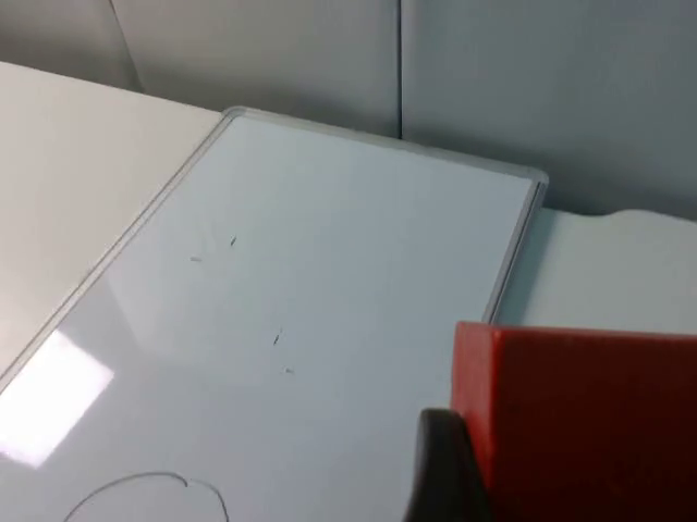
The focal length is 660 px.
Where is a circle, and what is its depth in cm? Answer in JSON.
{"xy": [147, 495], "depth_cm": 51.5}
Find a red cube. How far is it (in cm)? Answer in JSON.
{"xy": [588, 425], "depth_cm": 9.7}
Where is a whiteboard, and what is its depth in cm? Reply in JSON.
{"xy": [328, 273], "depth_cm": 64.8}
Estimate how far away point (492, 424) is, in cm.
9.8
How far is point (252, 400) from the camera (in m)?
0.56
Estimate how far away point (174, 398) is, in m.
0.57
